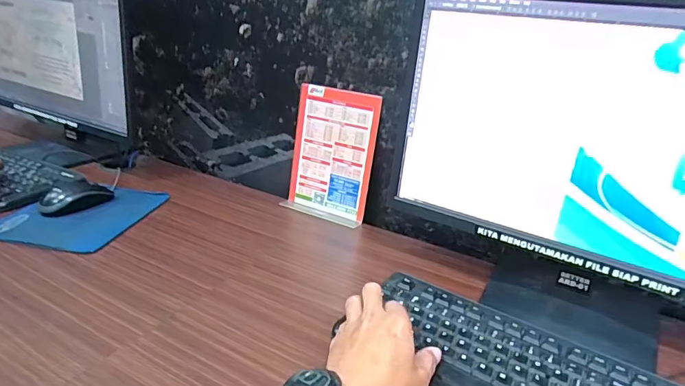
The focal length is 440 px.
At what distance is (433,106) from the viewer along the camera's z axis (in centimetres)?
57.0

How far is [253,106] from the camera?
2.773ft

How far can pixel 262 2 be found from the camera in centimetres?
76.6

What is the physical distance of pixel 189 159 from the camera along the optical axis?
0.97 meters

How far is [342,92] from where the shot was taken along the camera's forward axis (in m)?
0.74

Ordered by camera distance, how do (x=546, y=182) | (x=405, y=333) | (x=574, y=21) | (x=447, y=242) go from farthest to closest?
(x=447, y=242), (x=546, y=182), (x=574, y=21), (x=405, y=333)

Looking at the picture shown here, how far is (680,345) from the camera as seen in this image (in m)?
0.52

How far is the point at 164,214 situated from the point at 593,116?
0.62m

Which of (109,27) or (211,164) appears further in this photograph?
(211,164)

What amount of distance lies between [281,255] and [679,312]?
1.801 ft

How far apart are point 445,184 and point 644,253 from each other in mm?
233

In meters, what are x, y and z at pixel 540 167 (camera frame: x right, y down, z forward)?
(0.231, -0.030, 0.519)

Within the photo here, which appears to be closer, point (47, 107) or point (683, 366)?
point (683, 366)

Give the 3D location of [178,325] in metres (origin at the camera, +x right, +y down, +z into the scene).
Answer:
(-0.176, 0.141, 0.476)

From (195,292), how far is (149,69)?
0.63 metres

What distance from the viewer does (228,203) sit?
79.4cm

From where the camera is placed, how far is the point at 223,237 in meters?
0.69

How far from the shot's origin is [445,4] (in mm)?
526

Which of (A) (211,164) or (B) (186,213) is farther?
(A) (211,164)

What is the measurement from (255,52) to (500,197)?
50.5cm

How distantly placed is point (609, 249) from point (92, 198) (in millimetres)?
751

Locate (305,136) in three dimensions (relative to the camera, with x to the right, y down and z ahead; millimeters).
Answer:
(-64, -99, 781)

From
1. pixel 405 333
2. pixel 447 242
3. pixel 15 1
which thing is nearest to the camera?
pixel 405 333
